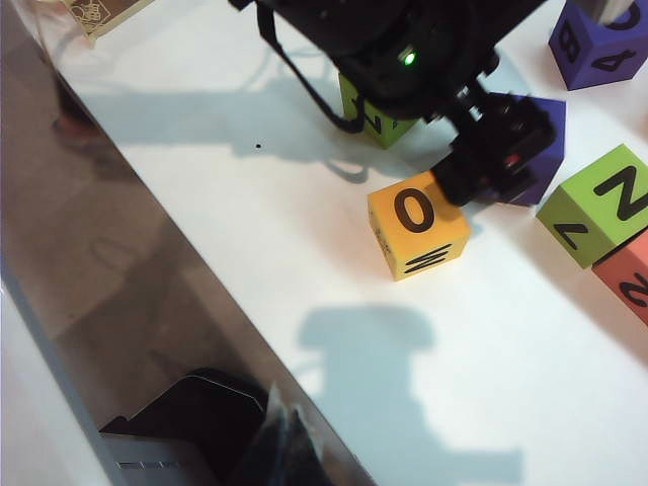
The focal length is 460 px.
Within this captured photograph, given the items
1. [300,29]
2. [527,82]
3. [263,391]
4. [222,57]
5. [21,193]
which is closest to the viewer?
[300,29]

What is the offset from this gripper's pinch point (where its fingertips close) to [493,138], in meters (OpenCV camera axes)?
(0.087, -0.087, 0.125)

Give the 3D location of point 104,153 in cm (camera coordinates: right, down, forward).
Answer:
(-65.0, -25.5, 133.7)

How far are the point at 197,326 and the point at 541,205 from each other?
0.974m

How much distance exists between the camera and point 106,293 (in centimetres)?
120.6

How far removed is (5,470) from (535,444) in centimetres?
36.8

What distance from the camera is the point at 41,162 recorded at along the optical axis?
4.469ft

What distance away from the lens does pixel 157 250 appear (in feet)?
4.007

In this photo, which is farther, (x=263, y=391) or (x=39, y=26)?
(x=263, y=391)

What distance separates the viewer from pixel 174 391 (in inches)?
40.31

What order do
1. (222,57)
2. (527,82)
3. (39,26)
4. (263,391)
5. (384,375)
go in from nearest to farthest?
1. (384,375)
2. (527,82)
3. (222,57)
4. (39,26)
5. (263,391)

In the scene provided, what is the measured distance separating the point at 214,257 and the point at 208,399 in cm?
75.4

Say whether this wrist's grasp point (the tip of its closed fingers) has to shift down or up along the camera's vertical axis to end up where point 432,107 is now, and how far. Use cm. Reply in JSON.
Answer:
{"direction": "up", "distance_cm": 10.2}

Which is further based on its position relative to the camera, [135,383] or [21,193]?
[21,193]

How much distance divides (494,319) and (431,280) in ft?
0.158

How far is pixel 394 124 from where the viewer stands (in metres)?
0.339

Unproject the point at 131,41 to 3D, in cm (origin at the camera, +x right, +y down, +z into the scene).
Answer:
(-18.4, -18.6, 42.9)

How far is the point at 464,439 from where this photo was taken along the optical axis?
290 millimetres

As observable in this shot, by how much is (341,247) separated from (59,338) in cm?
112.6

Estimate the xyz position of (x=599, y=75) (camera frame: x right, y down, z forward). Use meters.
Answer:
(0.203, -0.125, 0.347)

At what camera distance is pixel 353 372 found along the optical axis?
12.23 inches

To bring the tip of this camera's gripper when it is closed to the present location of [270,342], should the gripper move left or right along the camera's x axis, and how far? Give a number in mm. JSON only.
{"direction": "left", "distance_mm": 33}

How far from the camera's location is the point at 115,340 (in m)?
1.162

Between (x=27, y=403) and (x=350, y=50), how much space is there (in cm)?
34.9

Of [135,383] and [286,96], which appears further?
[135,383]

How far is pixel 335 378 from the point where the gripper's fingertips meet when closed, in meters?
0.222

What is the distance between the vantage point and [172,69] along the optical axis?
1.354 feet
